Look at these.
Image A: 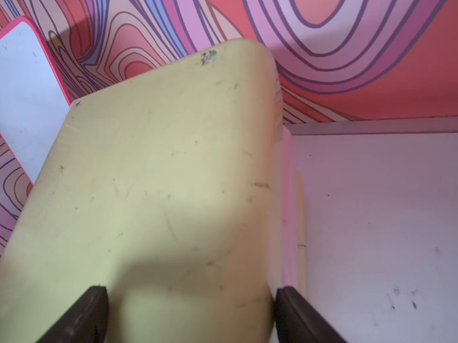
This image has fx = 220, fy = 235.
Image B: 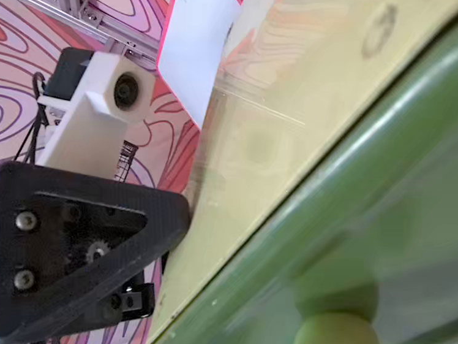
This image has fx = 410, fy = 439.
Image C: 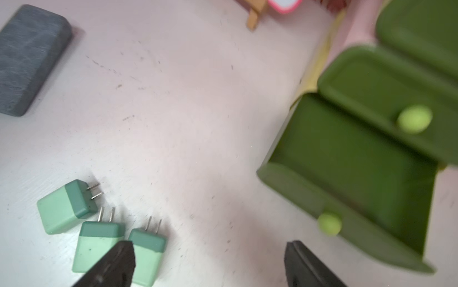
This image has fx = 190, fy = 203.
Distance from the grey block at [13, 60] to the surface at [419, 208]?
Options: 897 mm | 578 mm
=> 578 mm
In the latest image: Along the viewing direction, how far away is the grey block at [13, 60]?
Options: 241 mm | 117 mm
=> 241 mm
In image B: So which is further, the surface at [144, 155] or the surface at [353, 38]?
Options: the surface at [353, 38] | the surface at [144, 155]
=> the surface at [144, 155]
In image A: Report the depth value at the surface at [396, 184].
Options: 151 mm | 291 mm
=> 291 mm
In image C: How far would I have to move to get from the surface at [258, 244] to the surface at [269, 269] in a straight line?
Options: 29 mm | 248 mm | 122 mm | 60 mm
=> 29 mm
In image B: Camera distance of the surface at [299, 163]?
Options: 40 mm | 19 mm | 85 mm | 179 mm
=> 85 mm
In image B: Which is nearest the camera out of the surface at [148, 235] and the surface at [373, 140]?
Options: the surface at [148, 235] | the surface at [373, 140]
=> the surface at [373, 140]
